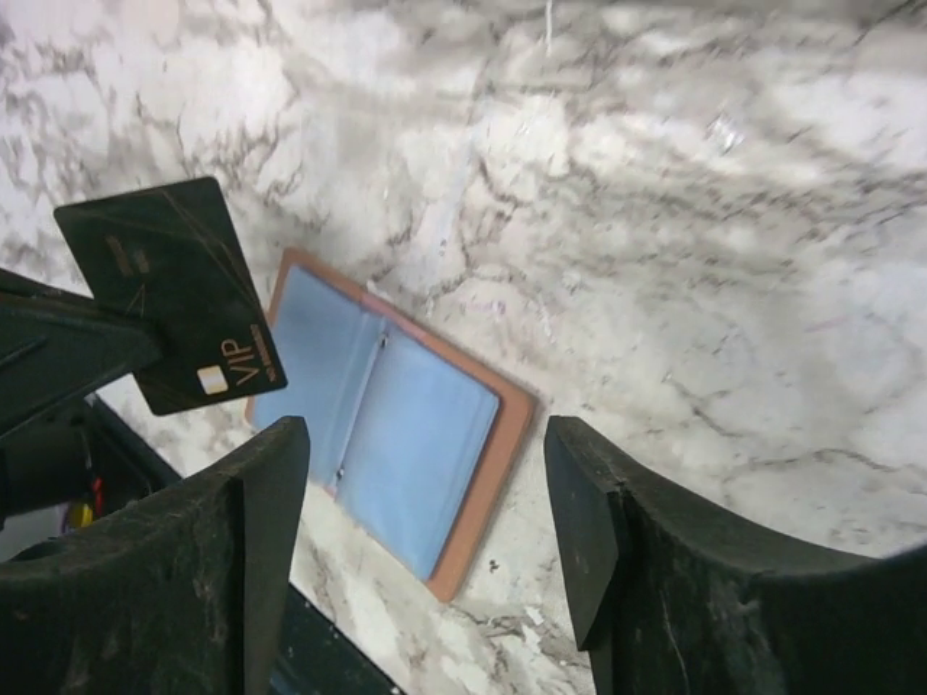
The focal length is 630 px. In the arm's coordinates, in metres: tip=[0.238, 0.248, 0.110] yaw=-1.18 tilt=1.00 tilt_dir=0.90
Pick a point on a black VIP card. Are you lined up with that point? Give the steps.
Black VIP card: pixel (151, 239)
Spot straight below the gripper: (601, 389)
Error right in the picture ≈ -0.112 m
Error up in the picture ≈ 0.054 m
Picture right, in the arm's axes = (cos(yaw), sin(yaw)) = (cos(-1.18), sin(-1.18)) = (0.381, -0.925)
Picture up, in the arm's axes = (-sin(yaw), cos(yaw)) = (0.925, 0.381)
Move = error right × picture right + error up × picture up = -0.112 × (0.381, -0.925) + 0.054 × (0.925, 0.381) = (0.007, 0.124) m
New position = tip + move = (0.238, 0.248) + (0.007, 0.124) = (0.245, 0.372) m
Distance to move = √(0.007² + 0.124²) = 0.124 m
Lined up (within 0.02 m)? 0.124 ≥ 0.02, so no
